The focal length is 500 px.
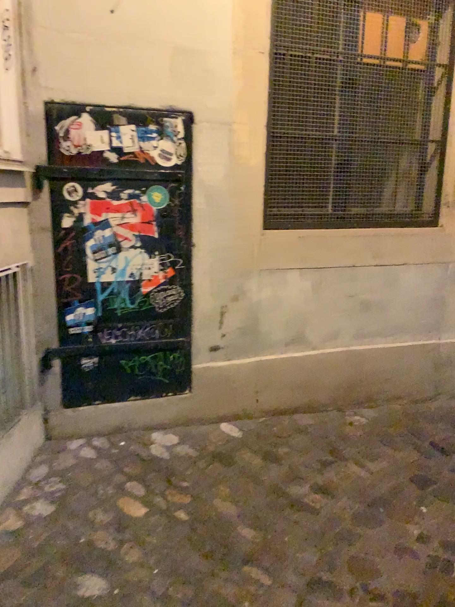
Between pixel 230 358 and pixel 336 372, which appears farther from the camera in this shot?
pixel 336 372

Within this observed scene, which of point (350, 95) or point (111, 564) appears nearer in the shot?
point (111, 564)

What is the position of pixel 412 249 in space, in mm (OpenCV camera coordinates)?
(971, -250, 2623)

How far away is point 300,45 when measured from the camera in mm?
2307

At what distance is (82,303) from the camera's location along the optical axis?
213cm

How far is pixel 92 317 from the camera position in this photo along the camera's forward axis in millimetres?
2152

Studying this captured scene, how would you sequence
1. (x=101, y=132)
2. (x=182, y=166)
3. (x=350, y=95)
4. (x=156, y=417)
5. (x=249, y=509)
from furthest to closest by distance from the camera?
(x=350, y=95) → (x=156, y=417) → (x=182, y=166) → (x=101, y=132) → (x=249, y=509)

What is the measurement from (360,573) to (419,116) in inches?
88.2

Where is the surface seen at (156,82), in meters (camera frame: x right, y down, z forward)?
(-0.29, -0.87, 2.05)

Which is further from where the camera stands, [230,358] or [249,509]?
[230,358]

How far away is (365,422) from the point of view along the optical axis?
2.53 meters

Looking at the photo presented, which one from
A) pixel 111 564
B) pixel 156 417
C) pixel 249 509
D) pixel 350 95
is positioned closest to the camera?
pixel 111 564

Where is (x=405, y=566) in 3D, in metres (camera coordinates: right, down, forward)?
(0.56, 0.85, 1.58)

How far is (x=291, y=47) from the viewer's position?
2277 millimetres

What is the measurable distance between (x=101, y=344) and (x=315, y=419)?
111 centimetres

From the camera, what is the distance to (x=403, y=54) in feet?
8.54

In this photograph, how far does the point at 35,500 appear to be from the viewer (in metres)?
1.80

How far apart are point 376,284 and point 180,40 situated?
149cm

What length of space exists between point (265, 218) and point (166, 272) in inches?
22.2

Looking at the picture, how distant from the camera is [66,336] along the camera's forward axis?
7.02ft

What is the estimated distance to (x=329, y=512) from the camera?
6.08ft

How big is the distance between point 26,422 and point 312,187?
170cm

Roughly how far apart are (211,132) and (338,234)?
0.81 metres
